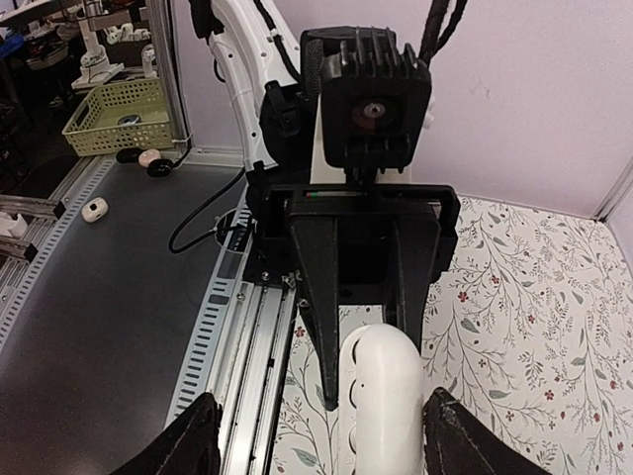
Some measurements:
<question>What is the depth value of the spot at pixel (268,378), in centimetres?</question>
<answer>Roughly 39.1 centimetres.</answer>
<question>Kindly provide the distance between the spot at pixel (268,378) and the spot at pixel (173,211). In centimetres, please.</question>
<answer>It comes to 34.2 centimetres.</answer>
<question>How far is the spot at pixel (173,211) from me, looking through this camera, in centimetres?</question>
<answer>56.4 centimetres from the camera.</answer>
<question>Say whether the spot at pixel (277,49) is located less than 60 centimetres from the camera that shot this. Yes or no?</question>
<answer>yes</answer>
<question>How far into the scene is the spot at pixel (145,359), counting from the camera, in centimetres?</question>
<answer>About 38.9 centimetres.</answer>
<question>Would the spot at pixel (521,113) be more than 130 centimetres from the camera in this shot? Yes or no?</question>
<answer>no</answer>
